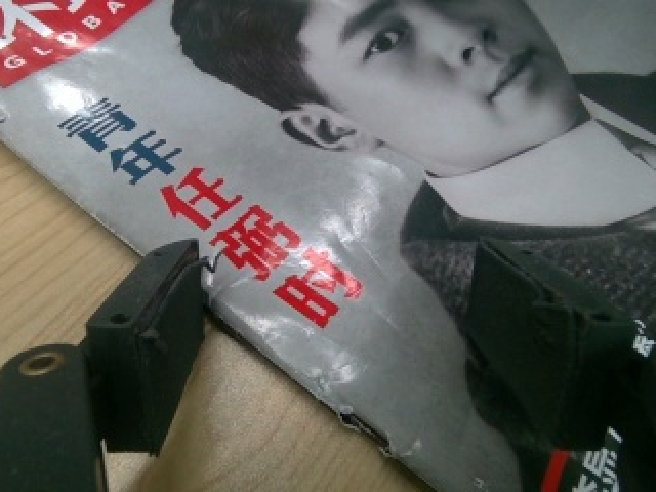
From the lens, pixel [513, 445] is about 9.5 cm away.
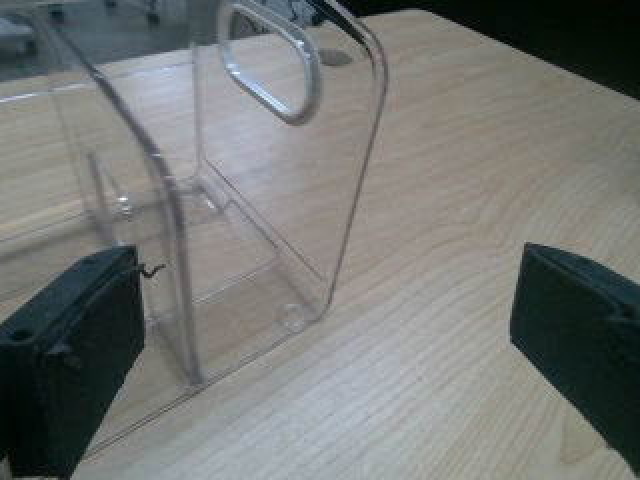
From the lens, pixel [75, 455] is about 6.4 cm away.
